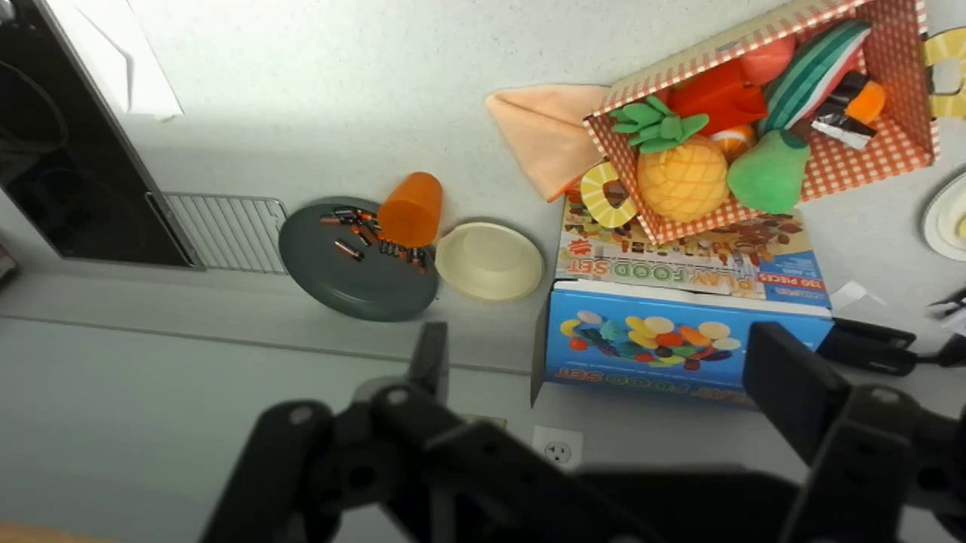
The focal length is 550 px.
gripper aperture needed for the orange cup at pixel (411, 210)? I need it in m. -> Looks like 0.102m.
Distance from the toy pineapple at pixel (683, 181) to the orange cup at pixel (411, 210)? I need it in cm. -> About 32.0cm apart.
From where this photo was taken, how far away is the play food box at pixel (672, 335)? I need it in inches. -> I'd estimate 24.1in.
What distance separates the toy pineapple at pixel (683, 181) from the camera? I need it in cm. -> Depth: 54.6cm.
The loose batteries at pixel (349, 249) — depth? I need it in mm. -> The camera is 850mm from the loose batteries at pixel (349, 249).
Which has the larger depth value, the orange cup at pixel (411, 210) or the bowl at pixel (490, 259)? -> The bowl is deeper.
